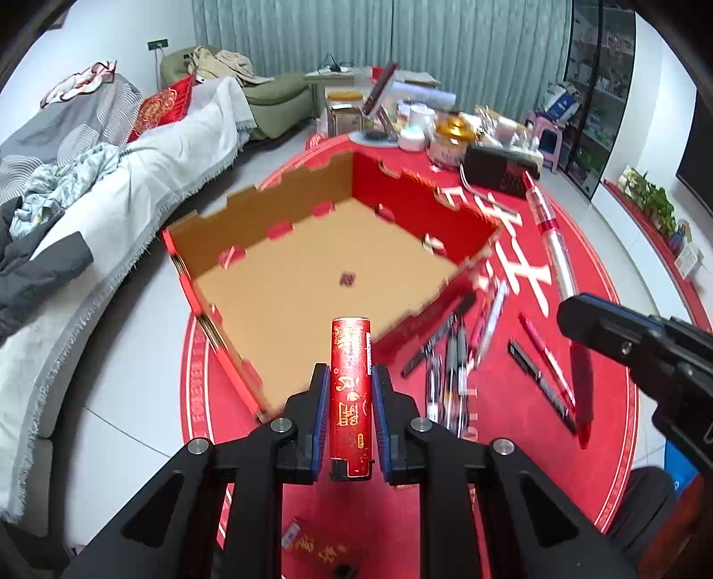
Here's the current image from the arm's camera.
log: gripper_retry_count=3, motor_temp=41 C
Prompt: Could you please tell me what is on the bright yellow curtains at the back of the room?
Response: The curtains at the back are actually a pale grey-blue, not bright yellow.

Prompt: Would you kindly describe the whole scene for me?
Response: This is a home interior with a red round surface in the middle, holding an open cardboard box, a scattering of pens and a cluster of household items towards the back. A sofa with a light cover and a red cushion is on the left, and a green armchair sits near the curtains. In the foreground, a black gripper is holding a red tube.

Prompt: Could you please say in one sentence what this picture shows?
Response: A black gripper holds a small red tube with gold markings above a red round surface, where an open cardboard box and several pens are lying.

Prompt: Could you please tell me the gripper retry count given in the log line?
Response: The gripper retry count is 3.

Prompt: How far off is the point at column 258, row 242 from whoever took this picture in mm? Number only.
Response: 358

